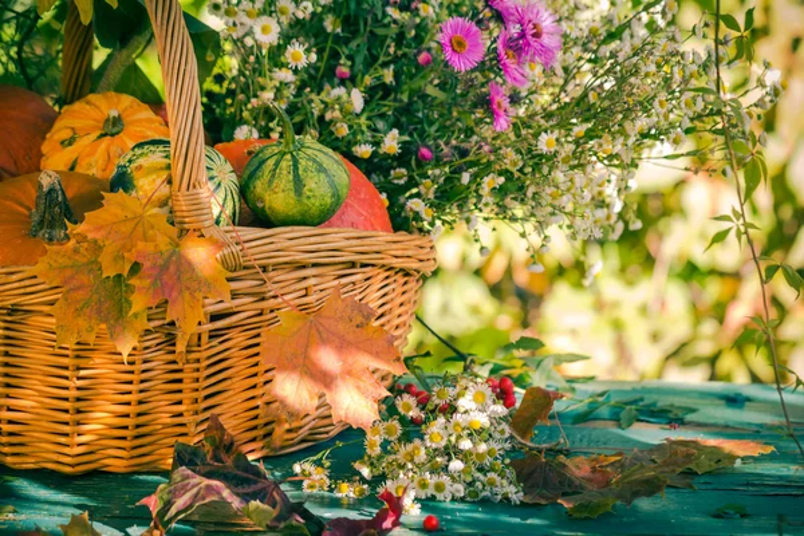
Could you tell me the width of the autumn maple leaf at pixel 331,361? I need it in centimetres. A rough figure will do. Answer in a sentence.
The width across the autumn maple leaf at pixel 331,361 works out to 9 cm.

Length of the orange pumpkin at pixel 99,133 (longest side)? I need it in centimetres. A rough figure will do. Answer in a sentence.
The actual length of the orange pumpkin at pixel 99,133 is close to 10 cm.

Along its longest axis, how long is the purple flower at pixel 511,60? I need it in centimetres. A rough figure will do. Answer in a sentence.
Tip to tip, the purple flower at pixel 511,60 measures about 5 cm.

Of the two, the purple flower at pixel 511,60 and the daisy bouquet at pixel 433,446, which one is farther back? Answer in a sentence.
Depth comparison of the purple flower at pixel 511,60 and the daisy bouquet at pixel 433,446: the farther is the purple flower.

